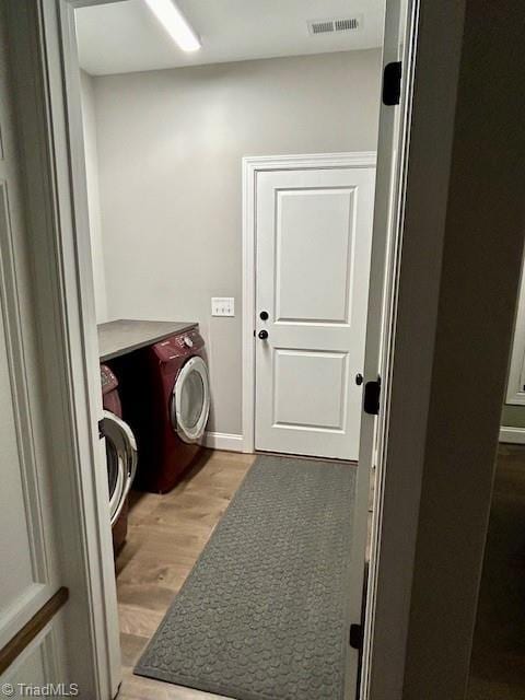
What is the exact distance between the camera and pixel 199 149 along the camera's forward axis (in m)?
2.69

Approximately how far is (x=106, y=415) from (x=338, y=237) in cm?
182

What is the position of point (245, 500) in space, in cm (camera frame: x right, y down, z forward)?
(-10, 93, 238)

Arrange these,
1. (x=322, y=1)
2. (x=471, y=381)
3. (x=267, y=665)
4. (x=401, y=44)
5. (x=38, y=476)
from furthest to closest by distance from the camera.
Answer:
(x=322, y=1) → (x=267, y=665) → (x=38, y=476) → (x=401, y=44) → (x=471, y=381)

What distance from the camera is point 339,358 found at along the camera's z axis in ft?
9.03

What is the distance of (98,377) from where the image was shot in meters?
1.15

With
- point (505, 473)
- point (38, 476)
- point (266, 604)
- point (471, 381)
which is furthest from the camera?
point (505, 473)

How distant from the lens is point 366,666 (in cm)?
86

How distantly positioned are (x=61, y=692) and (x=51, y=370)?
0.99m

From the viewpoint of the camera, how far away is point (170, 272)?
2.91 m

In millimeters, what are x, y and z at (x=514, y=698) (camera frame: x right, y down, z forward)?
(822, 1136, 1263)

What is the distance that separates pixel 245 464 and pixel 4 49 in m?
2.54

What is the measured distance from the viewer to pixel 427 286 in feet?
1.87

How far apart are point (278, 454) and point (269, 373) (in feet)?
2.10

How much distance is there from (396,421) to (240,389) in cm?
238

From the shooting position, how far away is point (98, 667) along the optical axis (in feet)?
3.95

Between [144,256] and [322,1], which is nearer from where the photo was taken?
[322,1]

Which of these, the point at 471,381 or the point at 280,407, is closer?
the point at 471,381

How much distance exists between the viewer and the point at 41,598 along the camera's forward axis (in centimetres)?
108

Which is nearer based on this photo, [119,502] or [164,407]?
[119,502]

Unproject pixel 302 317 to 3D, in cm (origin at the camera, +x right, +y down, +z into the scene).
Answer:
(28, -23, 275)

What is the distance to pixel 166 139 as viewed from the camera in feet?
8.91

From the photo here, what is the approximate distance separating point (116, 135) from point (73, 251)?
89.0 inches
